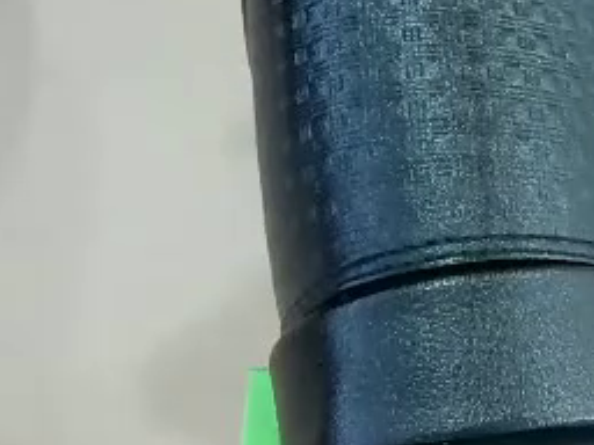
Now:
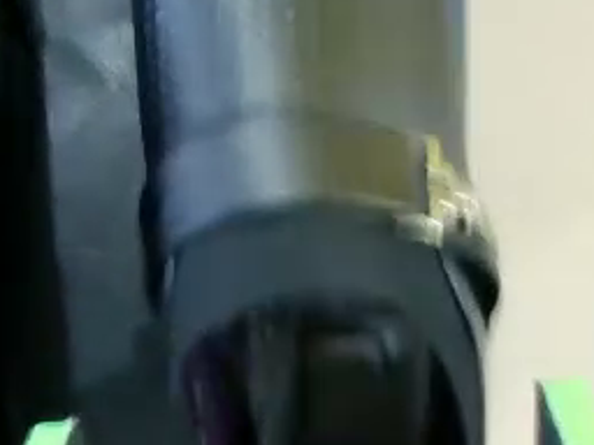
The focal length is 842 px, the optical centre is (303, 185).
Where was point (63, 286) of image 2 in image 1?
out of view
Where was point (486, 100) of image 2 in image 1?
out of view
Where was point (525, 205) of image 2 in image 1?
out of view
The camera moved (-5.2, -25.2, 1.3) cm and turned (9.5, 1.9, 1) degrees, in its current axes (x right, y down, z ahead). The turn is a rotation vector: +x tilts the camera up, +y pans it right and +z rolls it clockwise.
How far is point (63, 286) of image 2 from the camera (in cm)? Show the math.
Same point in image 1: out of view, so can't triangulate
Estimated depth ≈ 24.8 cm
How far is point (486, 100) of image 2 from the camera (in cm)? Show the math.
Same point in image 1: out of view, so can't triangulate
Estimated depth ≈ 35.1 cm
